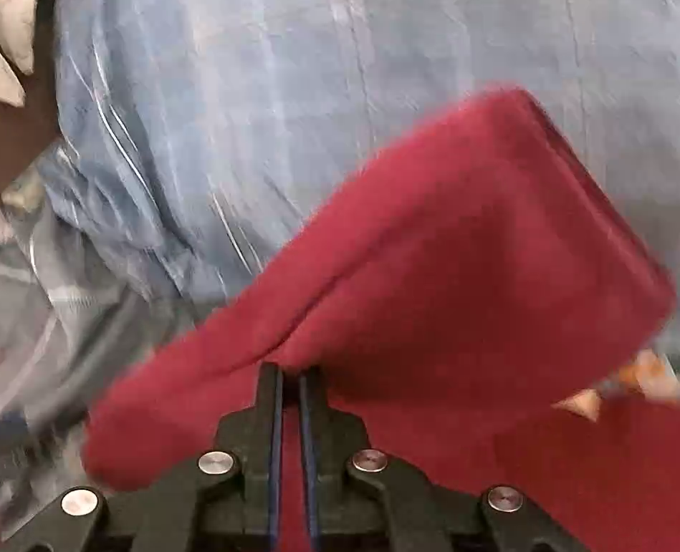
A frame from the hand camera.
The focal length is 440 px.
Give me the depth of the point at 183,15. No need to be exact.
Answer: The point at 183,15 lies at roughly 346 mm from the camera.
How far off is the point at 251,49 from whoever took this picture? No need to be exact.
Answer: In this image, the depth of the point at 251,49 is roughly 337 mm.
Please give distance of the point at 66,253 from the point at 292,316. No need to be exact.
Answer: The vector from the point at 66,253 to the point at 292,316 has a length of 414 mm.
Between the point at 249,466 and the point at 66,253, which is further from where the shot was taken?
Answer: Between the point at 66,253 and the point at 249,466, the more distant from the lens is the point at 66,253.
Report the depth value at the point at 36,239. No need to be exact.
Answer: Seen from the camera, the point at 36,239 lies at a depth of 420 mm.
How do the point at 292,316 and the point at 104,225 compare, which is closer to the camera?
Answer: From the camera's viewpoint, the closer of the point at 292,316 and the point at 104,225 is the point at 292,316.
